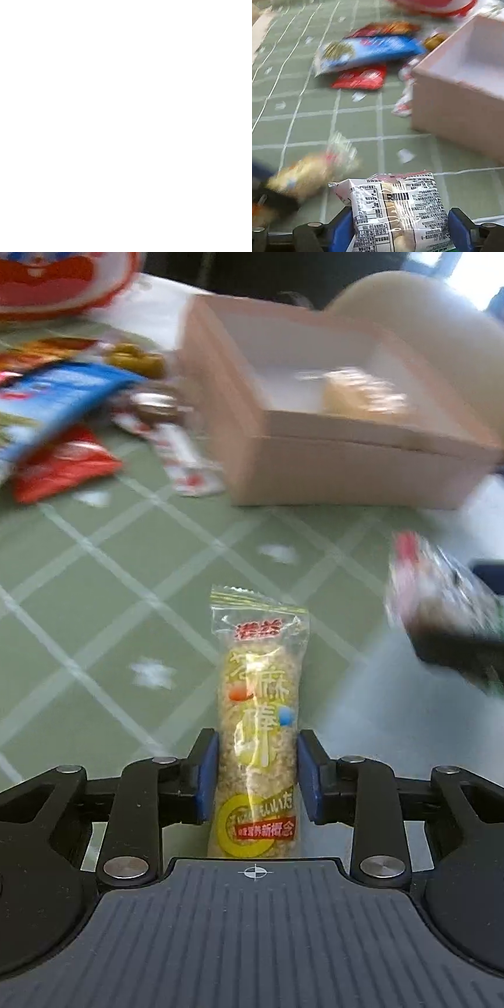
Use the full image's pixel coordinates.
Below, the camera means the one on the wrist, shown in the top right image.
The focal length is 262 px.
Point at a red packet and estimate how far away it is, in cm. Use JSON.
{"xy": [359, 77], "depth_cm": 32.3}
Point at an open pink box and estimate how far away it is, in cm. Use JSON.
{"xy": [502, 138], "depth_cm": 20.9}
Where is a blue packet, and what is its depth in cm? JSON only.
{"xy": [369, 51], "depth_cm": 32.5}
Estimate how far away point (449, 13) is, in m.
0.450
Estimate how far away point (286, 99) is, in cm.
31.0
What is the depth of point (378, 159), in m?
0.242
